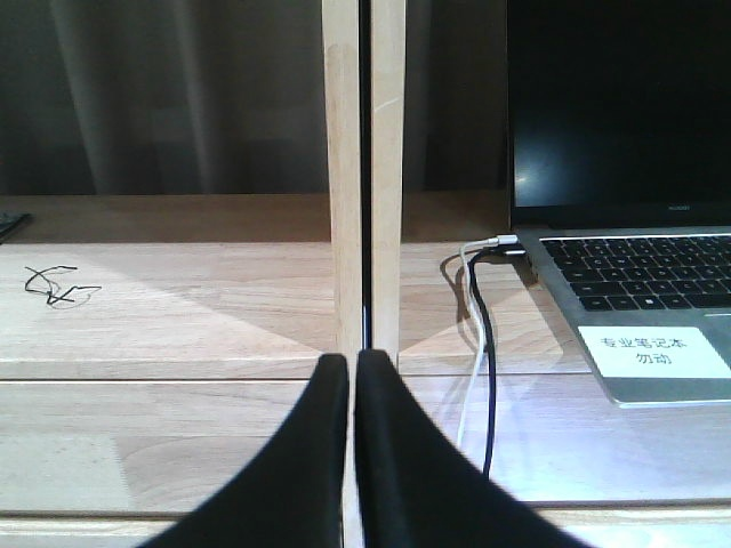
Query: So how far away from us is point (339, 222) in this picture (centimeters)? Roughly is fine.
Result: Approximately 33 centimeters.
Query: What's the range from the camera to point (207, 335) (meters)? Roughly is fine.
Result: The camera is 0.41 meters from point (207, 335).
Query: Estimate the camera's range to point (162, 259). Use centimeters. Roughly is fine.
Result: Around 51 centimeters.
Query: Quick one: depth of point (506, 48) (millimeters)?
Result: 521 millimeters.
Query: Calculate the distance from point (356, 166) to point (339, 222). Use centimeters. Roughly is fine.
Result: ~4 centimeters
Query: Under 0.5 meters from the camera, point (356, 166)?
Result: yes
